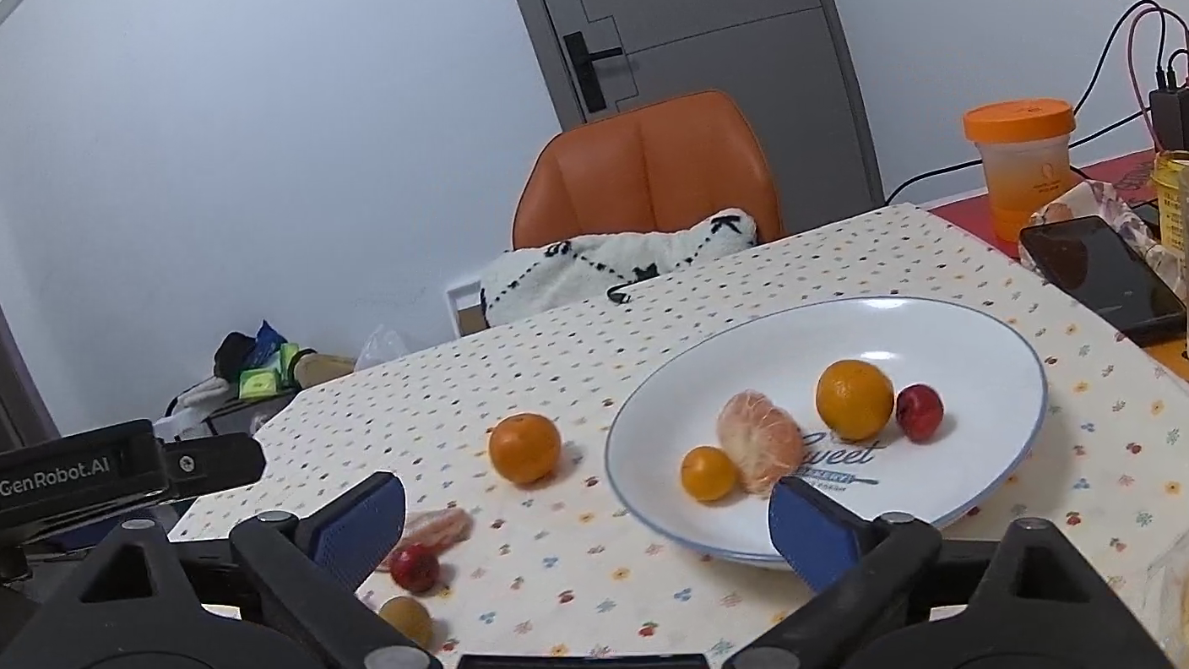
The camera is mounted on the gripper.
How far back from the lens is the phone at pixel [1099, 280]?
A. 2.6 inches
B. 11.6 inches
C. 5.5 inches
B
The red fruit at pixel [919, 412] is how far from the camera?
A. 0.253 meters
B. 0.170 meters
A
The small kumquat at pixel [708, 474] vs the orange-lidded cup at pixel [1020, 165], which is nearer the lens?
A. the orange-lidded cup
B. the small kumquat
B
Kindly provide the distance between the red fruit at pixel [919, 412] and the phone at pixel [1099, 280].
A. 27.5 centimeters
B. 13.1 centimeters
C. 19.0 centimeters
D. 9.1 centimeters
C
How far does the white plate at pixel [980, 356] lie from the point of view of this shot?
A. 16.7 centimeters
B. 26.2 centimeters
B
